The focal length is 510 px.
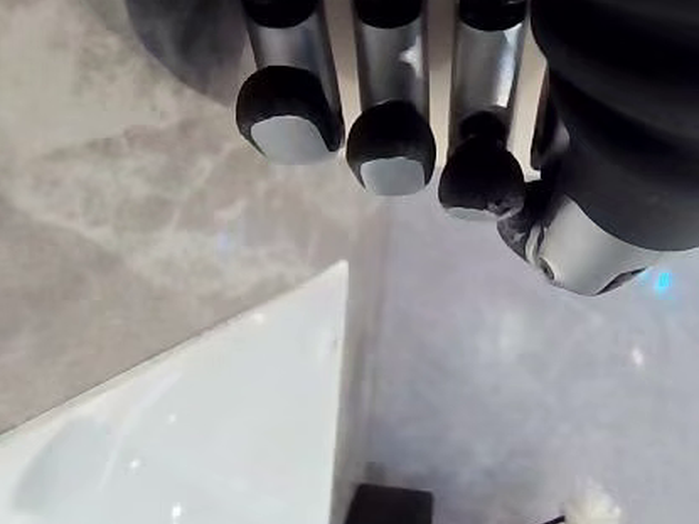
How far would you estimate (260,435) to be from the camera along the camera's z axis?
0.20 m

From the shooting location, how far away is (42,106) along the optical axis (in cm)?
9.3

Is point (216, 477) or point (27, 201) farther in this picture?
point (216, 477)

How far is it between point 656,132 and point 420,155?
54mm

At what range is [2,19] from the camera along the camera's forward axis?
0.08 m

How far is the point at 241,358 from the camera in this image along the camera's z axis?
17.9cm

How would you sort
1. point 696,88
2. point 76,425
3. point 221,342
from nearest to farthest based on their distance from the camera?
1. point 696,88
2. point 76,425
3. point 221,342

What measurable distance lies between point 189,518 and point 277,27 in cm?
14.5

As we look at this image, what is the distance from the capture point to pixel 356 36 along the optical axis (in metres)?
0.10

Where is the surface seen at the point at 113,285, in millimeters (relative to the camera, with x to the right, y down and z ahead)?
(-50, 5, 118)

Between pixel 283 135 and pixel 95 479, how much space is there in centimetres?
9.0

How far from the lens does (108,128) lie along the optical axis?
0.11m

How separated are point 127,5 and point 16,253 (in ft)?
0.17

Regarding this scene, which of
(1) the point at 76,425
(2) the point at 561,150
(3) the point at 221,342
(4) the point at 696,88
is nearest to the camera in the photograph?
(4) the point at 696,88

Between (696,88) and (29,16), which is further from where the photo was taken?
(29,16)

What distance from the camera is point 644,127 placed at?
59mm

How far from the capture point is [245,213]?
0.16 metres

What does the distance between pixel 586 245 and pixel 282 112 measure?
6.2 centimetres

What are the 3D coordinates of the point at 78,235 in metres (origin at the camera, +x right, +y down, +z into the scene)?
(-0.051, -0.006, 0.106)

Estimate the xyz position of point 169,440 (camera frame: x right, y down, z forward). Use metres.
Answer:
(-0.048, 0.048, 0.149)

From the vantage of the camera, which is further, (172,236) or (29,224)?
(172,236)

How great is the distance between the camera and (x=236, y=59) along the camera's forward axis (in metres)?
0.14

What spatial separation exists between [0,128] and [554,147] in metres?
0.09
